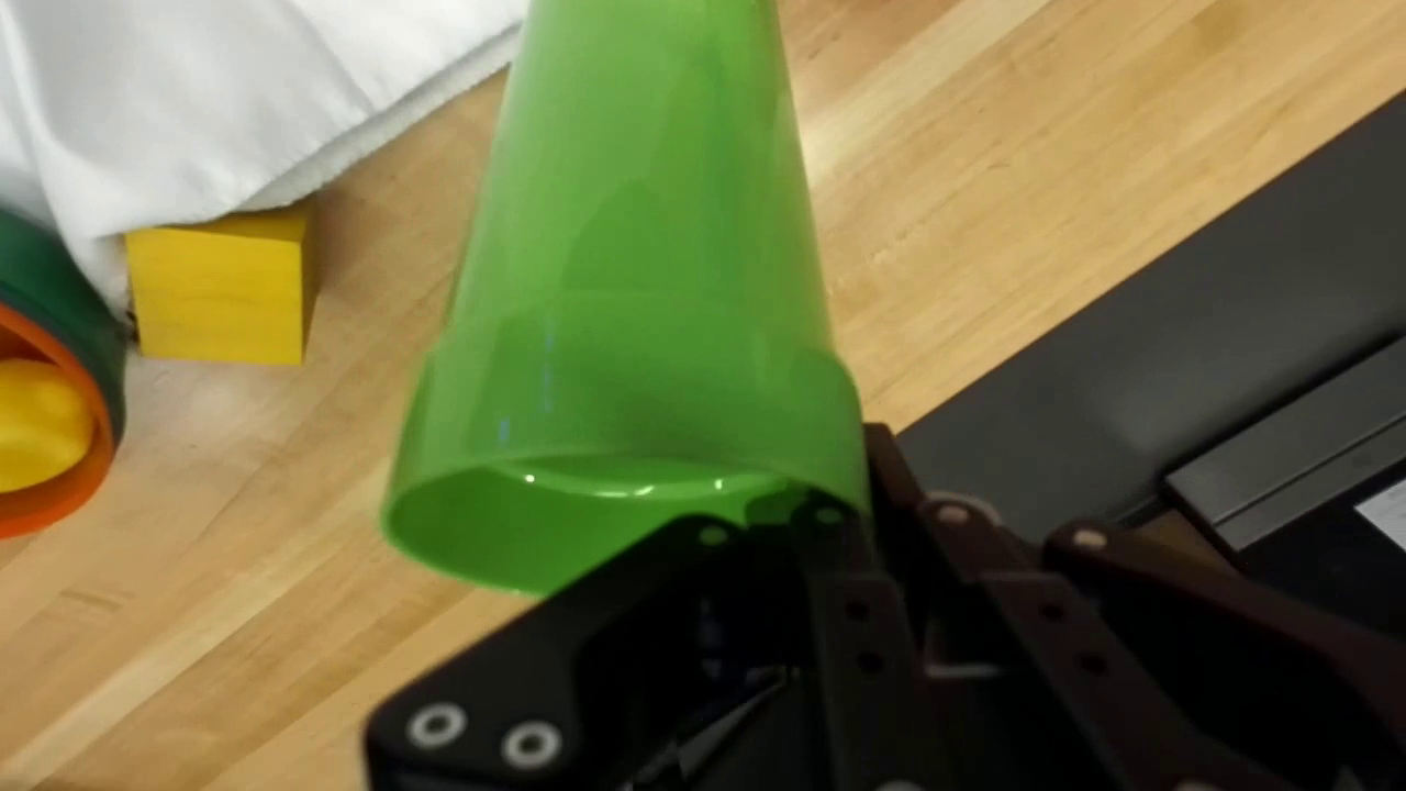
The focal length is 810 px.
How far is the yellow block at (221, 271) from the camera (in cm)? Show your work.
Actual size ≈ 5.1 cm
Edges: (217, 220), (230, 361)
Size in the image = √((230 - 217)² + (361 - 220)²) = 142 px
Depth = focal length · actual size / size in the image = 810 · 5.1 / 142 = 29.1 cm
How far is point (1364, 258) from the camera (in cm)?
190.1
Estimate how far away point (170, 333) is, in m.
0.28
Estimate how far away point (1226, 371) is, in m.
2.04
